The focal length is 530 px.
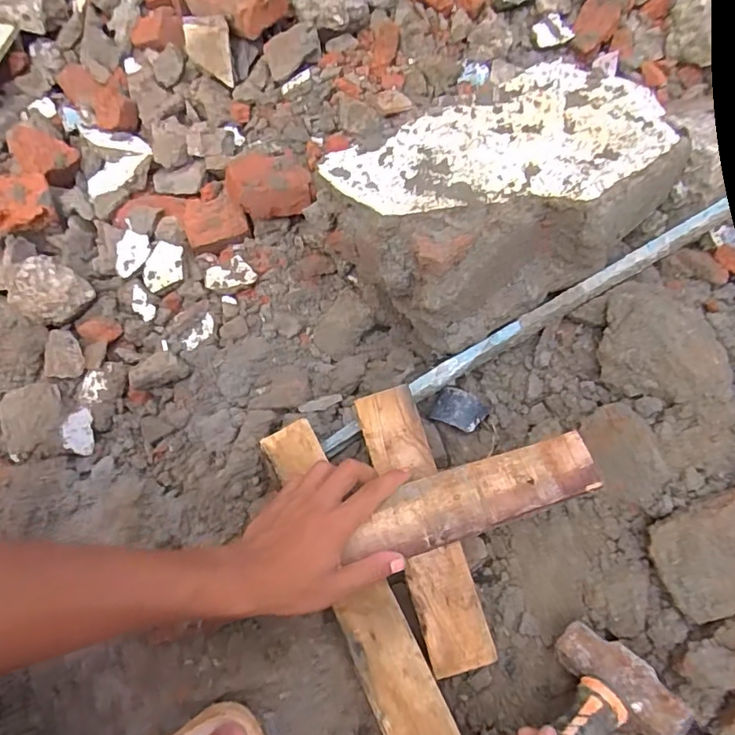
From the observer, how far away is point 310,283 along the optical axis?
0.672 metres

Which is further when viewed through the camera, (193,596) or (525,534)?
(525,534)

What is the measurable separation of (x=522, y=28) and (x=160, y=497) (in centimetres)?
79.4

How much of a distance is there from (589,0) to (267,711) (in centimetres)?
94.9

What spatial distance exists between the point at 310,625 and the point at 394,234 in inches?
14.95

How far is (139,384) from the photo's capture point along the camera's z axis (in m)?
0.616

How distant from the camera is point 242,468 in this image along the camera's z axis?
1.850ft

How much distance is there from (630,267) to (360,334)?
1.012 feet

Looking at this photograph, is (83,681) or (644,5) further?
(644,5)

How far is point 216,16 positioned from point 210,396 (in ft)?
1.830

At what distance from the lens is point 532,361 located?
1.996ft

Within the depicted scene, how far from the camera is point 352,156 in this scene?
0.580 metres

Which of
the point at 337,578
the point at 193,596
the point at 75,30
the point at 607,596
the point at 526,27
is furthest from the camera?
the point at 75,30

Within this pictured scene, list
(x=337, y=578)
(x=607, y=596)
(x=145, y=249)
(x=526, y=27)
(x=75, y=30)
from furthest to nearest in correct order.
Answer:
(x=75, y=30), (x=526, y=27), (x=145, y=249), (x=607, y=596), (x=337, y=578)

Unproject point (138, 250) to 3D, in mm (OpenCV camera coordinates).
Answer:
(-297, -152, 691)

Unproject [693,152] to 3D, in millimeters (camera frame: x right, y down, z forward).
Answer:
(358, -236, 585)

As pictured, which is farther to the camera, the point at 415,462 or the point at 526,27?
the point at 526,27

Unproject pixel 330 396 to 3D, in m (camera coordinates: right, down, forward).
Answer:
(-0.042, 0.032, 0.601)

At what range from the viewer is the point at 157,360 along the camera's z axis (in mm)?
619

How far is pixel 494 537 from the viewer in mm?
539

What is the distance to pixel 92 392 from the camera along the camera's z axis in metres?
0.635

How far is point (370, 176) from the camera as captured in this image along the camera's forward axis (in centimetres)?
56.1

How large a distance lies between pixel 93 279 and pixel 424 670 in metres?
0.608
